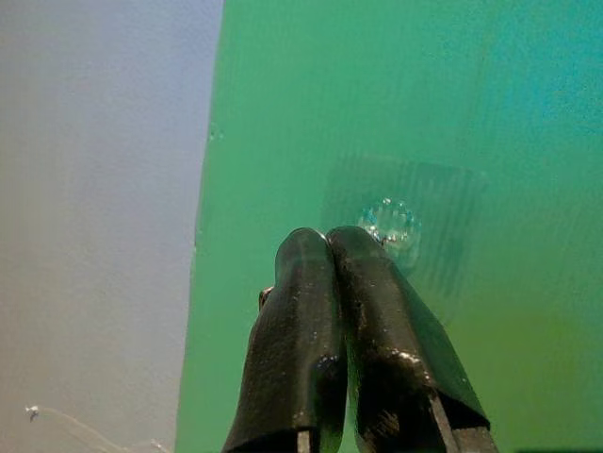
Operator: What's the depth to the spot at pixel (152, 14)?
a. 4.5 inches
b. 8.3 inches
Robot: b
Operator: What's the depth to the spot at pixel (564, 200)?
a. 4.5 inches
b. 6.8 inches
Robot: a
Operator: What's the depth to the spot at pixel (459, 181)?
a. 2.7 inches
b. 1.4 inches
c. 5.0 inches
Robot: c
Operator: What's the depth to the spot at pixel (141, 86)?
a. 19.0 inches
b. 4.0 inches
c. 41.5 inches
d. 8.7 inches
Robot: d
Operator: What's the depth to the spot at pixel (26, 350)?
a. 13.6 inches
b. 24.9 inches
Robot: a
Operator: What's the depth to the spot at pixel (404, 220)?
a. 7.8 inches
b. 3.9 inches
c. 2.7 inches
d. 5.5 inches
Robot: d
